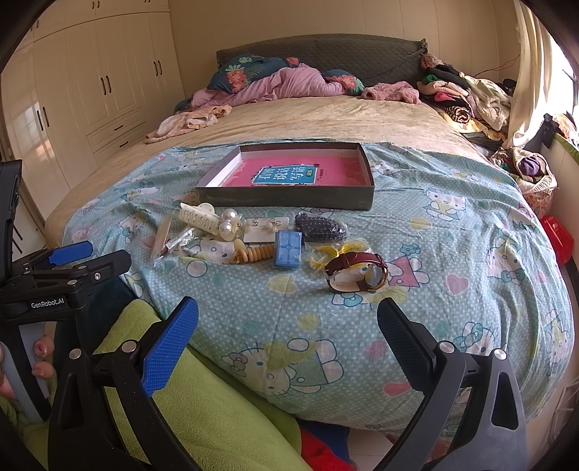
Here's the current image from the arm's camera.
How wide does the dark bead bag measure?
a. 3.6 cm
b. 14.5 cm
c. 5.7 cm
d. 9.1 cm

a.

Before I go further, how long is the dark bead bag?
a. 15.2 cm
b. 7.0 cm

b.

What distance separates the dark bead bag from the camera?
a. 48.7 cm
b. 81.7 cm
c. 29.0 cm

c.

How wide do my fingers need to spread to hold the blue box located at (288, 249)?
a. 5.3 cm
b. 1.9 cm
c. 3.2 cm
d. 8.9 cm

c.

Out of the earring card and the blue box located at (288, 249), which one is the farther away?
a. the blue box
b. the earring card

b.

Estimate the distance between the camera and the brown-strap watch.
a. 11.3 cm
b. 25.6 cm
c. 17.0 cm
d. 7.5 cm

b.

Would you say the shallow dark box located at (290, 199) or the headboard is farther from the camera?
a. the headboard
b. the shallow dark box

a.

Work out how long the blue box located at (288, 249) is.
a. 1.8 cm
b. 2.8 cm
c. 1.1 cm
d. 4.5 cm

d.

